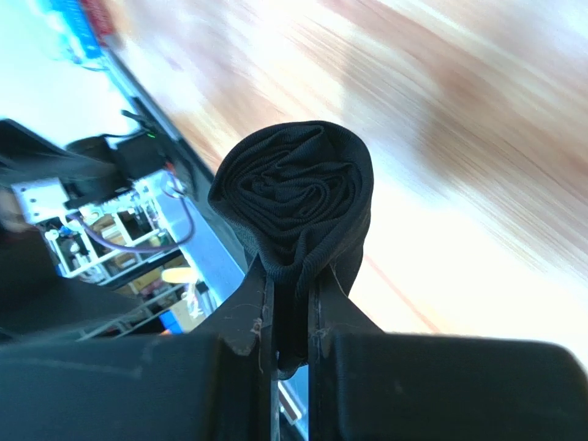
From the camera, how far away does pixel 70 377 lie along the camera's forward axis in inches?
1.28

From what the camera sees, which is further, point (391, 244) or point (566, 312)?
point (391, 244)

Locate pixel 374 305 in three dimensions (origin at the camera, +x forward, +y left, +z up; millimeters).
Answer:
(281, -58, -61)

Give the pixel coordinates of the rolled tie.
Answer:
(297,193)

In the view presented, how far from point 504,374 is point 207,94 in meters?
0.371

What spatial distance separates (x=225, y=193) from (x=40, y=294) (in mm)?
171

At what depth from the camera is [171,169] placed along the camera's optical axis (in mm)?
593

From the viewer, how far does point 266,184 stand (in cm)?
14.6

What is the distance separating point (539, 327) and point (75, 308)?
23.5 centimetres

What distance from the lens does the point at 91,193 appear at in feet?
1.696

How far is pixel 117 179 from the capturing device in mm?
543

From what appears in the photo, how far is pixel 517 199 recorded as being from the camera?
0.471 feet

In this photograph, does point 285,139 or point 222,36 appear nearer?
point 285,139

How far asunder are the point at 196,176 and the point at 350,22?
383mm

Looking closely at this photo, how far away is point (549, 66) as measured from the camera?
11.4 cm

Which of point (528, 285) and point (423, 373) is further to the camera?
point (528, 285)

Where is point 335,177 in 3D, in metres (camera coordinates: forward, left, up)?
(0.143, -0.015, 0.015)

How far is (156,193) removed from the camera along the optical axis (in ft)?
2.012
